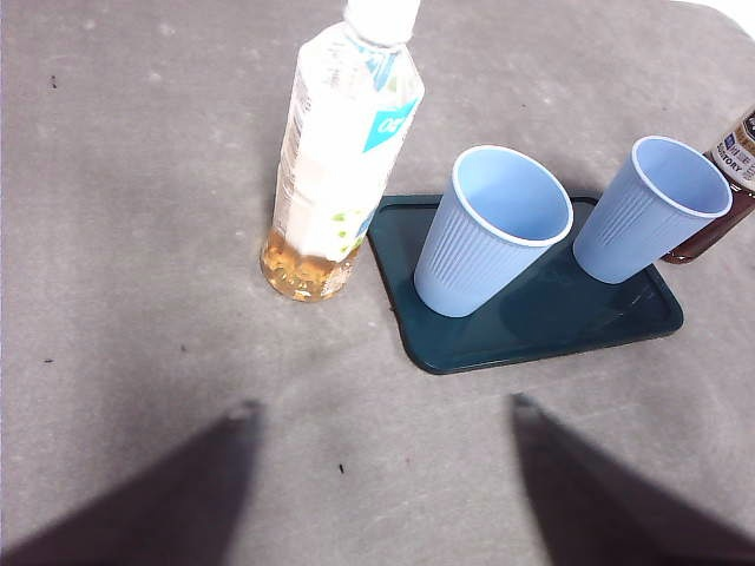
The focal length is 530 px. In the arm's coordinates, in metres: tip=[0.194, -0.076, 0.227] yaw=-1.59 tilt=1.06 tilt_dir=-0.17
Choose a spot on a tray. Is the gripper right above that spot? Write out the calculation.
Tray: pixel (555, 311)
Where the gripper would land: below the picture
Error right in the picture ≈ 0.191 m
Error up in the picture ≈ 0.202 m
Picture right, in the arm's axes = (cos(yaw), sin(yaw)) = (cos(-1.59), sin(-1.59)) = (-0.019, -1.000)
Picture up, in the arm's axes = (-sin(yaw), cos(yaw)) = (1.000, -0.019)
Move = error right × picture right + error up × picture up = 0.191 × (-0.019, -1.000) + 0.202 × (1.000, -0.019) = (0.198, -0.195) m
New position = tip + move = (0.194, -0.076) + (0.198, -0.195) = (0.392, -0.271) m
Length of the move = √(0.198² + (-0.195)²) = 0.278 m
Lined up (within 0.02 m)? 0.278 ≥ 0.02, so no
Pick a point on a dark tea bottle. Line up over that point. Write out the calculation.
Dark tea bottle: pixel (733, 153)
Where the gripper would land: below the picture
Error right in the picture ≈ 0.304 m
Error up in the picture ≈ 0.294 m
Picture right, in the arm's axes = (cos(yaw), sin(yaw)) = (cos(-1.59), sin(-1.59)) = (-0.019, -1.000)
Picture up, in the arm's axes = (-sin(yaw), cos(yaw)) = (1.000, -0.019)
Move = error right × picture right + error up × picture up = 0.304 × (-0.019, -1.000) + 0.294 × (1.000, -0.019) = (0.288, -0.310) m
New position = tip + move = (0.194, -0.076) + (0.288, -0.310) = (0.482, -0.386) m
Length of the move = √(0.288² + (-0.310)²) = 0.423 m
Lined up before the move (within 0.02 m)? 0.423 ≥ 0.02, so no
